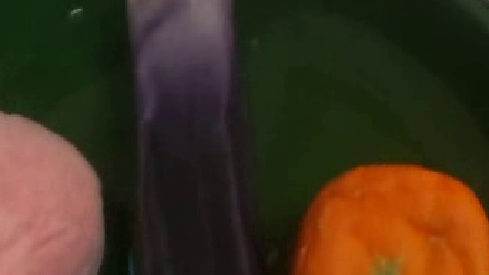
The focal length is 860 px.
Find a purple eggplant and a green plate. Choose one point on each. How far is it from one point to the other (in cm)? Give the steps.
Purple eggplant: pixel (197, 261), depth ≈ 22.7 cm
Green plate: pixel (381, 59), depth ≈ 26.5 cm
Gap in the image plane ≈ 7.9 cm
Depth gap = 26.5 - 22.7 = 3.8 cm
Distance = √(gap in the image plane² + depth gap²) = √(7.9² + 3.8²) = 8.8 cm
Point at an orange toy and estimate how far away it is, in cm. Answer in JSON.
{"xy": [394, 261], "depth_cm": 21.0}
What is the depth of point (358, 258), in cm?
21.0
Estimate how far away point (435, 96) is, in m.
0.261
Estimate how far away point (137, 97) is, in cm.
24.3
